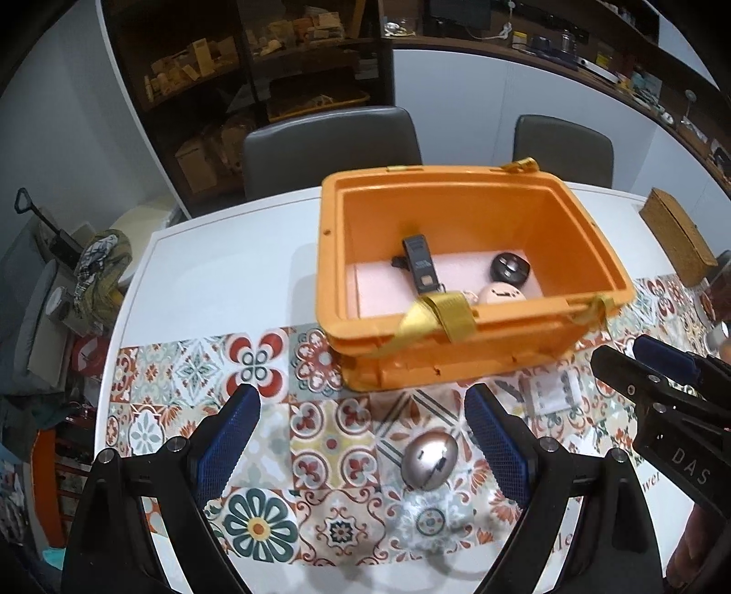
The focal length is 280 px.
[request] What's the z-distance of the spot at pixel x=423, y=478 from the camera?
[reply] 22.4cm
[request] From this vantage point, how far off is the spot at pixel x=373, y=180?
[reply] 27.5cm
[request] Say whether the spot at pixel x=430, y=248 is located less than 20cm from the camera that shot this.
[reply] no
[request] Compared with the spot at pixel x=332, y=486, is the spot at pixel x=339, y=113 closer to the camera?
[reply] no
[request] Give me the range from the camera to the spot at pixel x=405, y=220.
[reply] 31.8cm
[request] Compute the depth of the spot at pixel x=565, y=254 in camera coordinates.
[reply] 26.6cm
